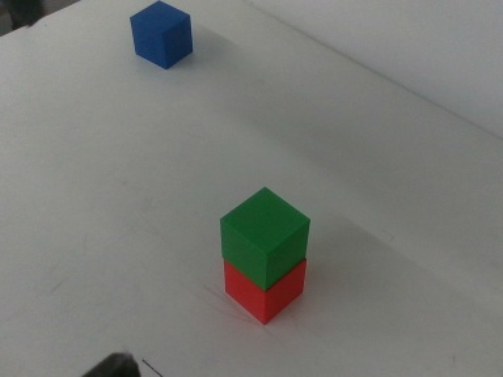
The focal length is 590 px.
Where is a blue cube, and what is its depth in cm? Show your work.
Position in the image: (160, 33)
Edges: (132, 39), (191, 30)
Apparent size = sqrt((191 - 132)^2 + (39 - 30)^2) = 60 px
Actual size ≈ 7.0 cm
Depth = focal length * actual size / apparent size = 590 * 7.0 / 60 = 68.8 cm
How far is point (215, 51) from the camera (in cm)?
73.5
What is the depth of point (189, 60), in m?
0.72
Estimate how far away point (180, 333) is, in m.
0.51
